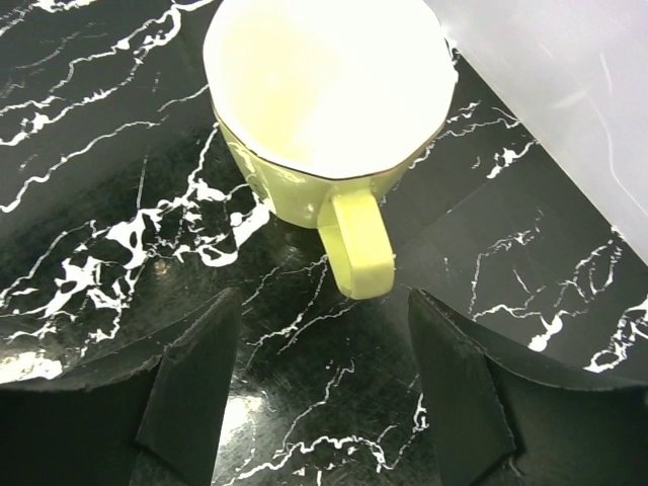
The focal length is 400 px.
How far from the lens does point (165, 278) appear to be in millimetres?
224

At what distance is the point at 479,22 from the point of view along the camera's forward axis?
0.779 ft

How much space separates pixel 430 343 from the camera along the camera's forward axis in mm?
119

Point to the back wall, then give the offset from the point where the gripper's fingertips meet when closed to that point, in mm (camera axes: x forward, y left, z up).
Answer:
[567,92], offset (69, -135, 105)

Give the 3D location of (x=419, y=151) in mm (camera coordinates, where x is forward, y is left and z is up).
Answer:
(131, -30, 32)

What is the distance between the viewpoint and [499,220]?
246 millimetres

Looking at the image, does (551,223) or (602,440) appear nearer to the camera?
(602,440)

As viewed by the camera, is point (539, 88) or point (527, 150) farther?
point (527, 150)

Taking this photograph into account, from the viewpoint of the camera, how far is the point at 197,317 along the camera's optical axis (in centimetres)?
11.4

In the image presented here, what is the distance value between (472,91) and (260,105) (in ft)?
0.598

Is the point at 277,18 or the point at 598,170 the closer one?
the point at 277,18

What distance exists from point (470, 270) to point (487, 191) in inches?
2.05

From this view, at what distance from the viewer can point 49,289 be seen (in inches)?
8.59

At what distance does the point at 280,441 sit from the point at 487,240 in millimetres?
167

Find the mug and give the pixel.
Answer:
[324,92]

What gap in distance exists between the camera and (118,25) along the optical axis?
0.250 metres

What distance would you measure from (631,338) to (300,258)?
20.6 cm

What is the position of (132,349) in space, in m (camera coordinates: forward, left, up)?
(0.090, 0.045, -0.024)

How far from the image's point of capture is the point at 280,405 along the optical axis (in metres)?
0.217
